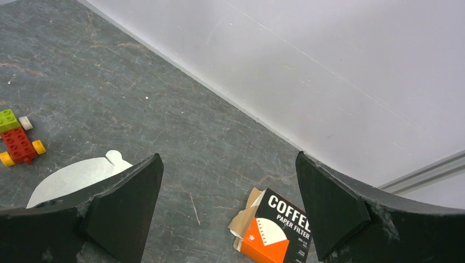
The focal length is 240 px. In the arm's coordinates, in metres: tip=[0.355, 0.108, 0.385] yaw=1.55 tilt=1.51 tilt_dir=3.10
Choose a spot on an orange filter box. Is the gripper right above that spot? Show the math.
Orange filter box: at (268, 227)
Where the gripper would land: (166, 252)
Gap right in the picture ~ 0.188 m
Gap up in the picture ~ 0.048 m
Picture right, in the arm's axes = (cos(yaw), sin(yaw)) = (cos(1.55), sin(1.55)) = (0.021, 1.000)
Picture up, in the arm's axes = (-sin(yaw), cos(yaw)) = (-1.000, 0.021)
Move = gap right * picture right + gap up * picture up = 0.188 * (0.021, 1.000) + 0.048 * (-1.000, 0.021) = (-0.044, 0.189) m
Goal = tip + move = (0.355, 0.108) + (-0.044, 0.189) = (0.311, 0.297) m
Length of the move = sqrt((-0.044)**2 + 0.189**2) = 0.194 m
Lined up (within 0.02 m)? 0.194 >= 0.02, so no
